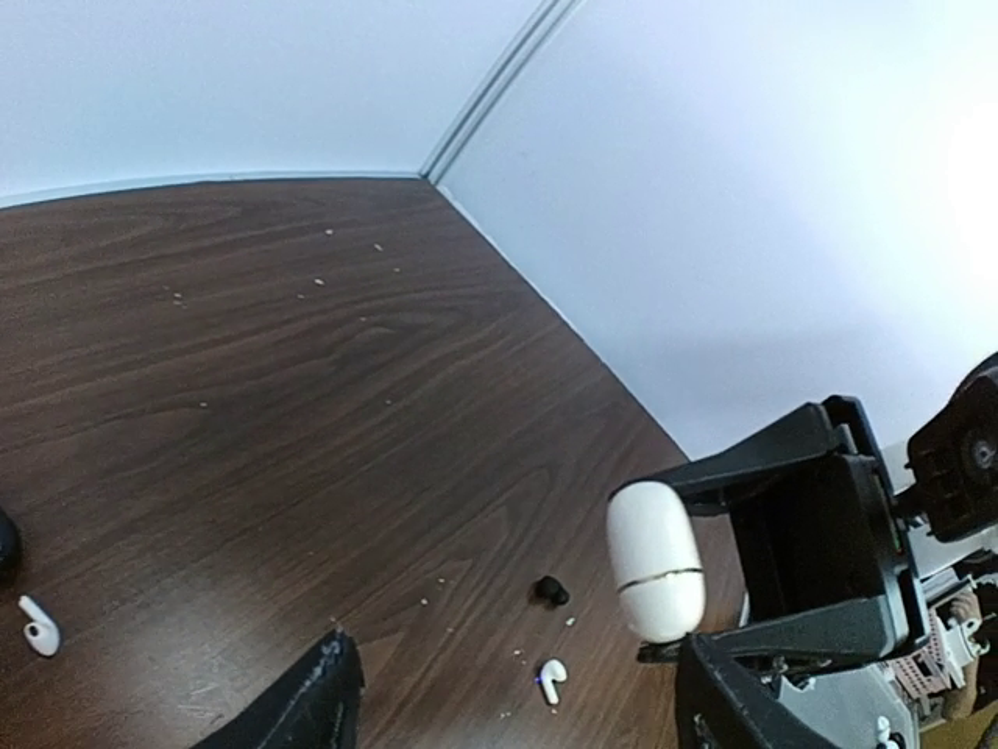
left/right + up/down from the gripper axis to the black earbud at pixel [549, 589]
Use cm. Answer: 2.4cm right and 20.0cm down
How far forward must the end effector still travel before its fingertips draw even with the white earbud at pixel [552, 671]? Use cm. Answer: roughly 15.5cm
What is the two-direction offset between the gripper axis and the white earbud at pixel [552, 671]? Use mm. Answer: 25mm right and 224mm down
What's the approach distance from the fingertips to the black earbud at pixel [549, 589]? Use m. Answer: roughly 0.215m
